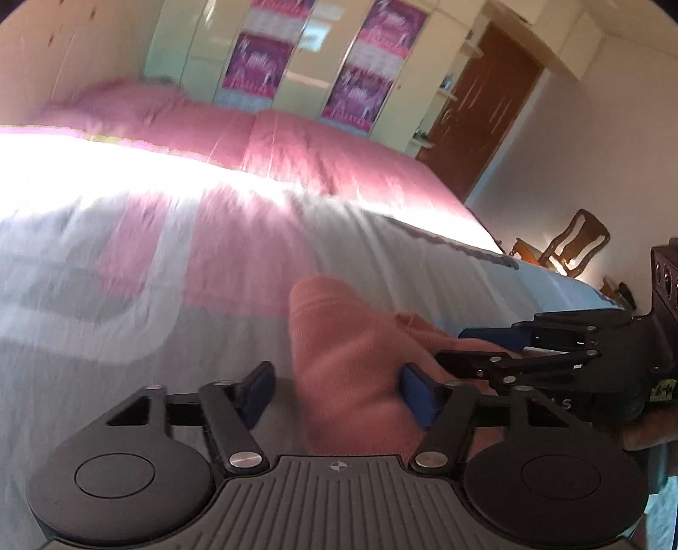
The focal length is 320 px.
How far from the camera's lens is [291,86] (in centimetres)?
174.0

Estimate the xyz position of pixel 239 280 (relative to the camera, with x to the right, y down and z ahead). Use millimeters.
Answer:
(-60, -12, 192)

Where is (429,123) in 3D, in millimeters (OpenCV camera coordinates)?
(811, -1513, 2321)

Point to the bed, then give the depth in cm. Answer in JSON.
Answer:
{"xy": [127, 304], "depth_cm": 14.5}

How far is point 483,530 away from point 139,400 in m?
0.10

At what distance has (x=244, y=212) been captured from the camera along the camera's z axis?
0.24m

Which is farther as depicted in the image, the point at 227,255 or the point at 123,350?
the point at 227,255

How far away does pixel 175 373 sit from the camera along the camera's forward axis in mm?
133

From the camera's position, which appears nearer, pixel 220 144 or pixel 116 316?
pixel 116 316

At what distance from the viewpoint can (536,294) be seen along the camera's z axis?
378mm

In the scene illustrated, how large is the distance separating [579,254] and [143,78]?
136.08 inches

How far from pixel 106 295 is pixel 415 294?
22.9 centimetres

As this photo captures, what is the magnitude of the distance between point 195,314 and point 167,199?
0.396ft

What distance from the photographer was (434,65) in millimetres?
1730

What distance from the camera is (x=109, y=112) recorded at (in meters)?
0.98

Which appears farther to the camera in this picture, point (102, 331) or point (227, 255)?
point (227, 255)

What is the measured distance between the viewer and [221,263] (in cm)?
19.5

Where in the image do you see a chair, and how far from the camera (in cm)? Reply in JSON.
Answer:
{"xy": [567, 245], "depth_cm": 209.4}

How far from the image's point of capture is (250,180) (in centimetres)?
28.3
